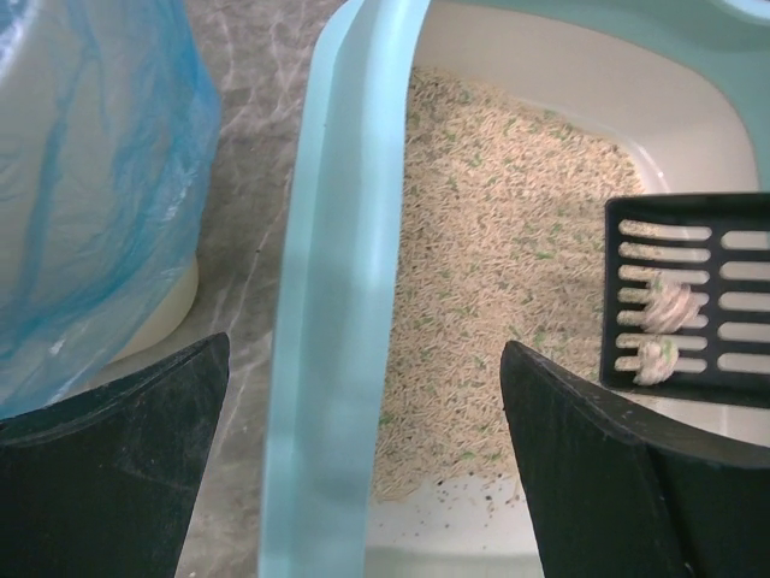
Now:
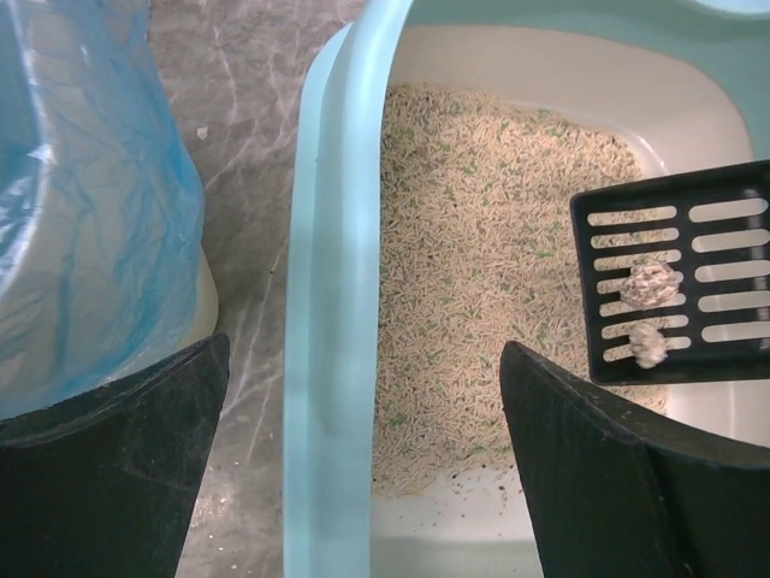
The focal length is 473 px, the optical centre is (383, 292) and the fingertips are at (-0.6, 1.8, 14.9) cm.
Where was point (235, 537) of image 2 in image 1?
[196, 541]
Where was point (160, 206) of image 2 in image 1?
[170, 108]
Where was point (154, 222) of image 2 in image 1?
[162, 124]
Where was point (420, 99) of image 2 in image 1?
[429, 83]
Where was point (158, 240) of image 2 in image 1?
[162, 152]
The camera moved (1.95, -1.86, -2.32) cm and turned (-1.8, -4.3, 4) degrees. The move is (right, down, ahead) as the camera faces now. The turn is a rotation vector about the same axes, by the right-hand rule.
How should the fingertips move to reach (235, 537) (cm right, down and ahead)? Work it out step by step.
In image 1: (196, 541)
Lens distortion: small
Corrected for the turn = (196, 541) rotated by (1.8, 4.3, -4) degrees = (255, 527)
Disparity in x = 255 - 235 = 20 px
Pixels from centre = 255 - 383 = -128 px
Depth = (focal length * move right - pixels from centre * move ahead) / disparity = (473 * 1.95 - (-128) * (-2.32)) / 20 = (922.35 - 296.96) / 20 = 625.39 / 20 = 31.3 cm
Right of the camera: about -9.9 cm
Down from the camera: about 16.5 cm
Offset = (right, down, depth) - fingertips = (-9.9, 16.5, 31.3) - (-0.6, 1.8, 14.9) = (-9.3, 14.7, 16.4) cm
Between the fingers? no
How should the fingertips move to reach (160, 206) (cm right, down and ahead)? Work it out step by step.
In image 1: (170, 108)
Lens distortion: small
Corrected for the turn = (170, 108) rotated by (1.8, 4.3, -4) degrees = (197, 111)
Disparity in y = 111 - 206 = -95 px
Pixels from centre = 111 - 292 = -181 px
Depth = (focal length * move down - pixels from centre * move ahead) / disparity = (473 * (-1.86) - (-181) * (-2.32)) / (-95) = (-879.78 - 419.92) / (-95) = -1299.7 / (-95) = 13.7 cm
Right of the camera = (x - centre x) * depth / focal length = (160 - 383) * 13.7 / 473 = -6.5 cm
Down from the camera = (y - centre y) * depth / focal length = (206 - 292) * 13.7 / 473 = -2.5 cm
Offset = (right, down, depth) - fingertips = (-6.5, -2.5, 13.7) - (-0.6, 1.8, 14.9) = (-5.9, -4.3, -1.2) cm
Between the fingers? no
